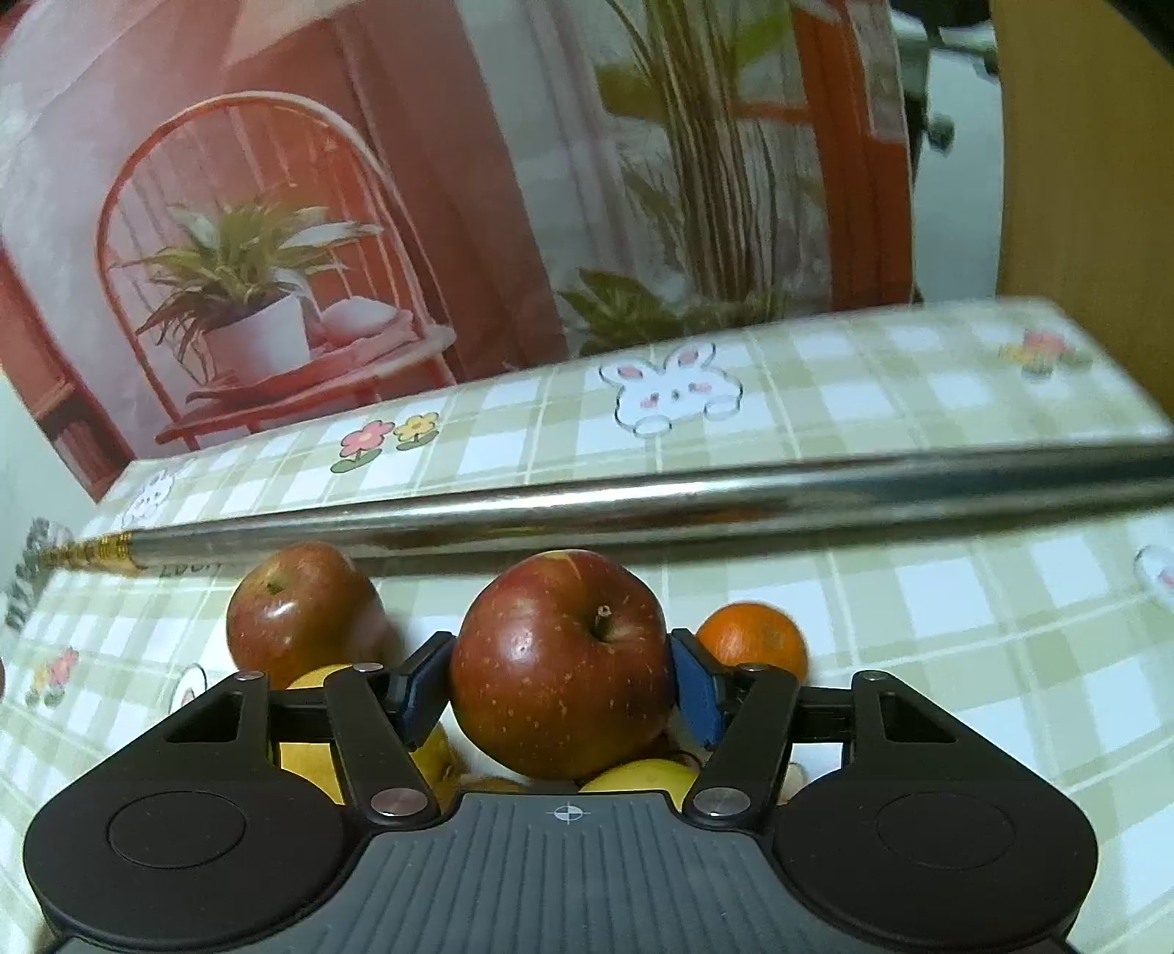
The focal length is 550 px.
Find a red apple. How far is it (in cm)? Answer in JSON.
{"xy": [560, 671], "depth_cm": 11.3}
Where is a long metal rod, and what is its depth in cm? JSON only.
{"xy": [1025, 481], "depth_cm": 16.2}
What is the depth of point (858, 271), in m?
0.454
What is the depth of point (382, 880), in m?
0.042
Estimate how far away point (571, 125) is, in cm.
39.0
